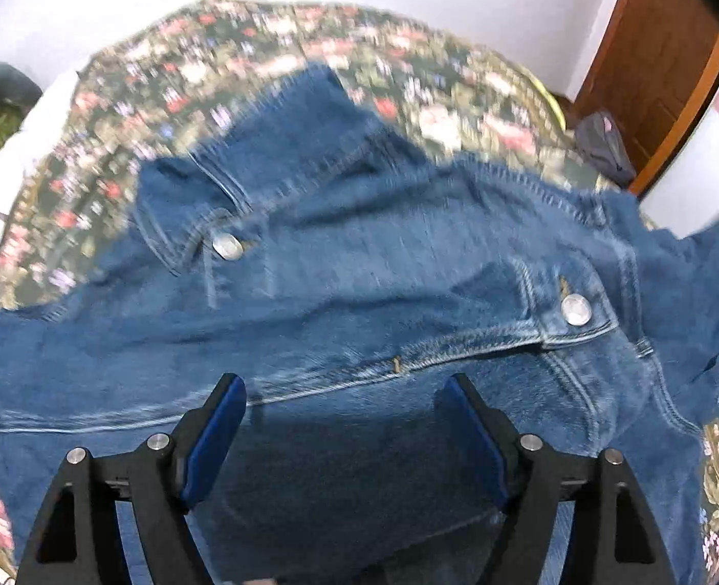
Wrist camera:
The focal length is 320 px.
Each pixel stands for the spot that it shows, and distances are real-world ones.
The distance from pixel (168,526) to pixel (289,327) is 0.128 m.
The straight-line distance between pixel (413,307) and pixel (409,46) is 0.366 m.
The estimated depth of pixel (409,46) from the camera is 0.317 m.
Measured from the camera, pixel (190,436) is 0.071 m away.
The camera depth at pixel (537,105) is 0.308 m.
